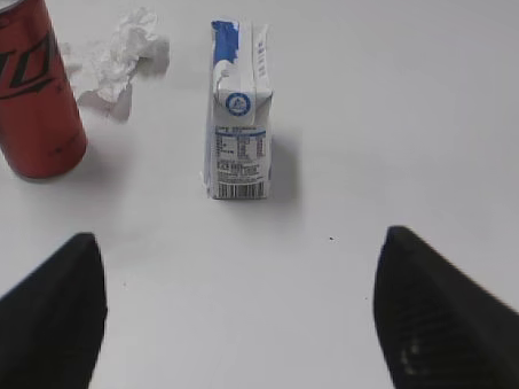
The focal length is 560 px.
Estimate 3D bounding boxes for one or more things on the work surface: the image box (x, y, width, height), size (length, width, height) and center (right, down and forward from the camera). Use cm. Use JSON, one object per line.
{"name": "white blue carton", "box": [204, 21, 69, 179], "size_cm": [6.3, 4.2, 10.3], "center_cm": [-1.3, -4.9, 36.1]}

